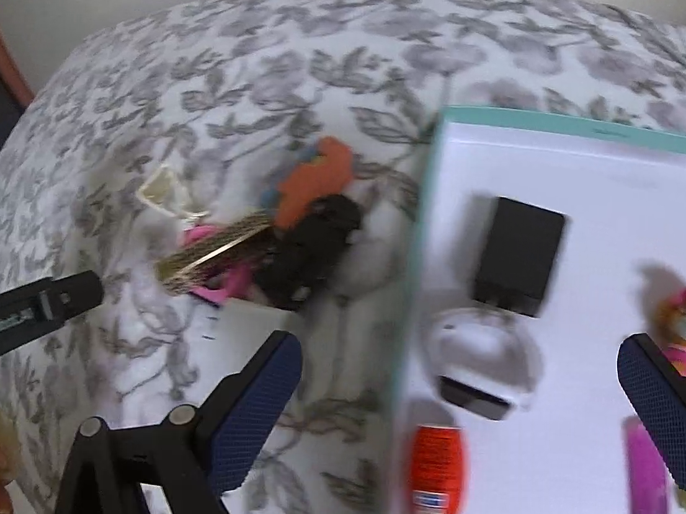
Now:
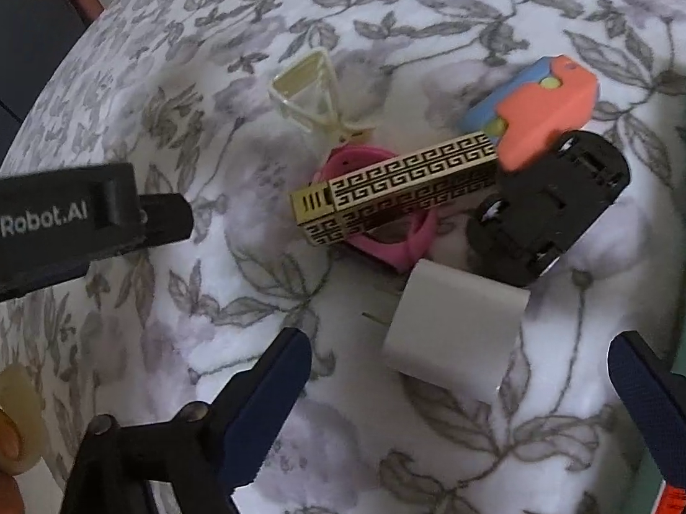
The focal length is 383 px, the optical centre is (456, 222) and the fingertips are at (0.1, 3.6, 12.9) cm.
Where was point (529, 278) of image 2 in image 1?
[294, 305]
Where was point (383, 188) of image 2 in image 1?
[205, 255]
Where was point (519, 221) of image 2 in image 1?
[282, 266]
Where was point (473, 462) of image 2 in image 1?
[283, 435]
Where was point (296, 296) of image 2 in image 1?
[174, 332]
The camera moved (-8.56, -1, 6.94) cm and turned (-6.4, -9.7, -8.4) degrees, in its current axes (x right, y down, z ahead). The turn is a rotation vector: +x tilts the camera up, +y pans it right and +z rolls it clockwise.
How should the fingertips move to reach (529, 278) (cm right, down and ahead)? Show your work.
Same point in image 1: (294, 305)
Lens distortion: too large to triangulate
Depth by eye ≈ 13.2 cm
Right of the camera = (x − centre x) × depth ÷ focal length = (529 − 456) × 13.2 ÷ 383 = 2.5 cm
Down from the camera = (y − centre y) × depth ÷ focal length = (278 − 222) × 13.2 ÷ 383 = 1.9 cm
Offset = (right, down, depth) − fingertips = (2.5, 1.9, 13.2) − (0.1, 3.6, 12.9) = (2.4, -1.7, 0.3) cm
Between the fingers? maybe
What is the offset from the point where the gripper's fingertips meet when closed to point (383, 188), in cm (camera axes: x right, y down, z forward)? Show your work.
Same point in image 1: (205, 255)
Lens distortion: too large to triangulate
Depth by eye ≈ 13.7 cm
Right of the camera = (x − centre x) × depth ÷ focal length = (383 − 456) × 13.7 ÷ 383 = -2.6 cm
Down from the camera = (y − centre y) × depth ÷ focal length = (188 − 222) × 13.7 ÷ 383 = -1.2 cm
Offset = (right, down, depth) − fingertips = (-2.6, -1.2, 13.7) − (0.1, 3.6, 12.9) = (-2.7, -4.8, 0.8) cm
Between the fingers? no
